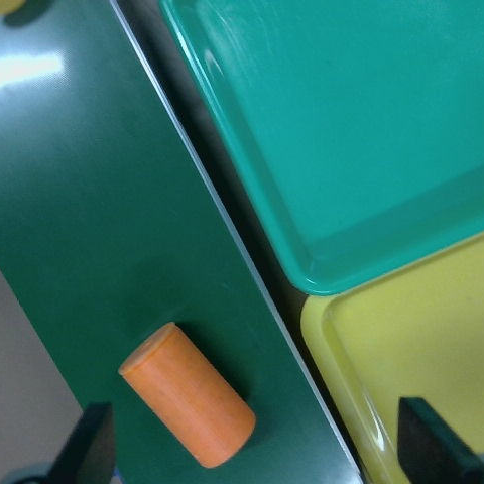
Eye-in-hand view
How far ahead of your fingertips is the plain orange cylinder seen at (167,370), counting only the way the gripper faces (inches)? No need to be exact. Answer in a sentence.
The forward distance from the fingertips along the gripper's pointing direction to the plain orange cylinder seen at (167,370) is 5 in.
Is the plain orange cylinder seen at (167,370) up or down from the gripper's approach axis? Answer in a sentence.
To aim directly at the plain orange cylinder seen at (167,370), the end effector must shift, in its own frame, down.
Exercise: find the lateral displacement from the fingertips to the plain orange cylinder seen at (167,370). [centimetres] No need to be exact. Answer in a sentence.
The left/right displacement of the plain orange cylinder seen at (167,370) relative to the tool tip is 4 cm to the left.
